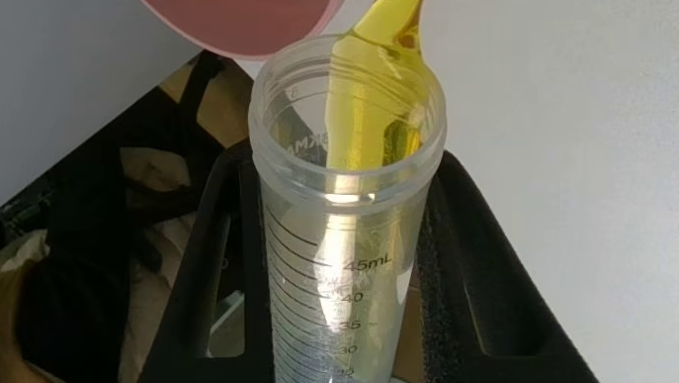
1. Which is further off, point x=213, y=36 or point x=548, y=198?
That would be point x=548, y=198.
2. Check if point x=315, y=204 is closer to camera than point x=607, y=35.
yes
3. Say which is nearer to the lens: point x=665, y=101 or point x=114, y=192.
Pretty sure it's point x=665, y=101.
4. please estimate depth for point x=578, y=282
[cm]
Looks like 34.4 cm.
